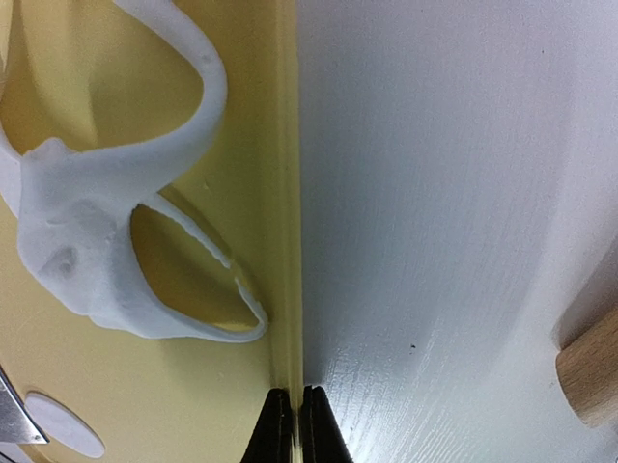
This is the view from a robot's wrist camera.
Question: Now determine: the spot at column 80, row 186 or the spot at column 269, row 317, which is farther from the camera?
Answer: The spot at column 269, row 317

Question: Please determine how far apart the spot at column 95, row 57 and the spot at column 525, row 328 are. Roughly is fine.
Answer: 135 mm

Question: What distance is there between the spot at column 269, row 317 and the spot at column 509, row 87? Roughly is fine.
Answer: 79 mm

